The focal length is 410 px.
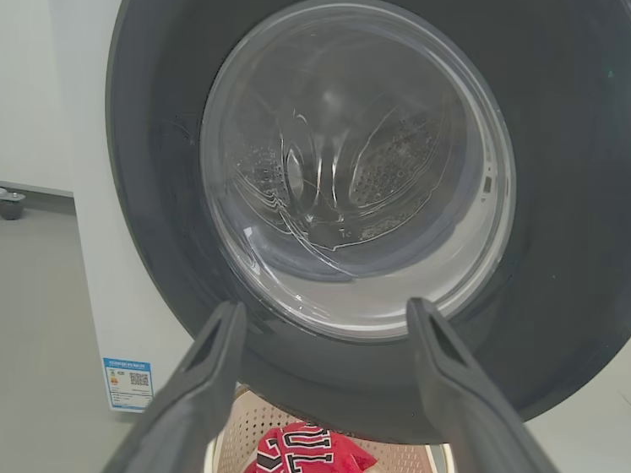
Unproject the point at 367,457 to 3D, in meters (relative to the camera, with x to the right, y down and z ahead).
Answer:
(0.071, 0.301, 0.541)

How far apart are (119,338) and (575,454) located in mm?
887

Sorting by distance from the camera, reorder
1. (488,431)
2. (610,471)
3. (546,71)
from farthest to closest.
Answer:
(610,471)
(546,71)
(488,431)

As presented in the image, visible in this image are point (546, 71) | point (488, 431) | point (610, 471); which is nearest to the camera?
point (488, 431)

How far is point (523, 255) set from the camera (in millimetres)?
313

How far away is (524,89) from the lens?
29.1 cm

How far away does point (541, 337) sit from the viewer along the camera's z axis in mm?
304

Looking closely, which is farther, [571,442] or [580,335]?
[571,442]

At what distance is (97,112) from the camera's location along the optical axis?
41.6 centimetres

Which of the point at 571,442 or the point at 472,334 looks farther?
the point at 571,442

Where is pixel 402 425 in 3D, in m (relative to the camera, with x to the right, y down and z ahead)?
(0.081, 0.174, 0.369)

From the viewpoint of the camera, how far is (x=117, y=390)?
1.927 feet

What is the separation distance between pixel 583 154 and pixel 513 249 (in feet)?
0.273

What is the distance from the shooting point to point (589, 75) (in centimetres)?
26.0

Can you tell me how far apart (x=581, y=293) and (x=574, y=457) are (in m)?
0.726

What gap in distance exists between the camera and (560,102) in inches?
10.91

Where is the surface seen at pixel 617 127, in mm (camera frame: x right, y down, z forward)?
(188, -67, 255)

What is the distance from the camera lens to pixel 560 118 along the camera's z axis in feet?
0.920

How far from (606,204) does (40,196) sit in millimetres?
1197

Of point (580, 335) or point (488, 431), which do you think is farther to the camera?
point (580, 335)

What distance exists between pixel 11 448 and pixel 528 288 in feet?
1.975

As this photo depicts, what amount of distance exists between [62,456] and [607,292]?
1.986 feet

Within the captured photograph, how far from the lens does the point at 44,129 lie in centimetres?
98.2
